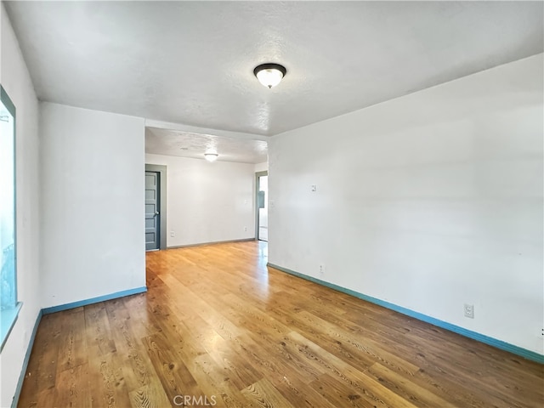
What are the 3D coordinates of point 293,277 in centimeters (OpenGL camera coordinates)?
(35, -120, -425)

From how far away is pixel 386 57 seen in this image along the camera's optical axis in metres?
2.05

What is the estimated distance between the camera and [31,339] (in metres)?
2.29

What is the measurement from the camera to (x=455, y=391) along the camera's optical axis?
1.76 metres

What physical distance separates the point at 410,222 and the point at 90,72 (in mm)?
3419

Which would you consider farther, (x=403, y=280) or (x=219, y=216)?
(x=219, y=216)

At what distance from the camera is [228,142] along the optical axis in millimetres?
4867

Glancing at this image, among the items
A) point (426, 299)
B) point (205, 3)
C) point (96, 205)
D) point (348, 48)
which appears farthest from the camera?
point (96, 205)

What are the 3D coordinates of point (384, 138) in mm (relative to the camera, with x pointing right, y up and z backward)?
(1328, 766, -3070)

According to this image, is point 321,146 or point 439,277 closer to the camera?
point 439,277

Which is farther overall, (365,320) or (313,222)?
(313,222)

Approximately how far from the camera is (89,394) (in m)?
1.73

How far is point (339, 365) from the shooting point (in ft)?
6.65

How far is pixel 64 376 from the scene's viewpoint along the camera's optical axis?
1.90 metres

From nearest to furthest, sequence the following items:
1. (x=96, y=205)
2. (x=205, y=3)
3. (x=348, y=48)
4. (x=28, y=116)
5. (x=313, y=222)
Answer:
(x=205, y=3), (x=348, y=48), (x=28, y=116), (x=96, y=205), (x=313, y=222)

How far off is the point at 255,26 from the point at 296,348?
8.10 feet

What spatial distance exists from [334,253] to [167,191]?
4590 millimetres

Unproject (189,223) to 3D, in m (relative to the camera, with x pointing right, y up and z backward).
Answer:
(-2.16, -0.53, -6.87)

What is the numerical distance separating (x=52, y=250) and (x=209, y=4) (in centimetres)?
317

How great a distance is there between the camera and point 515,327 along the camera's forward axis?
2174 mm

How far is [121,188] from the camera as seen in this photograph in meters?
3.46

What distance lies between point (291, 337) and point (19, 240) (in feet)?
7.59

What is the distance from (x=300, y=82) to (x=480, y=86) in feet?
5.30
